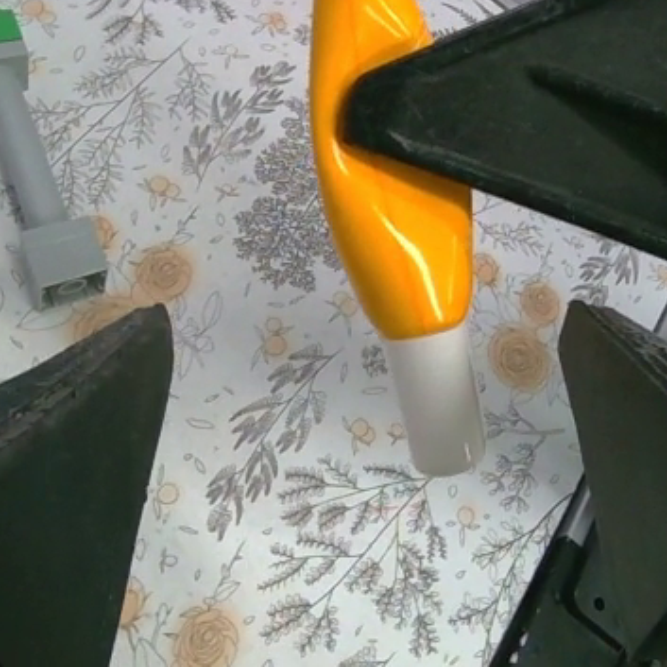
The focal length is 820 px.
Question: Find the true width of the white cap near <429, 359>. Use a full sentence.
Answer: The breadth of the white cap near <429, 359> is about 1.5 cm.

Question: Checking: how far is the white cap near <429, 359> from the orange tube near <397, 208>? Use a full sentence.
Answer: The real-world distance between the white cap near <429, 359> and the orange tube near <397, 208> is approximately 2.9 cm.

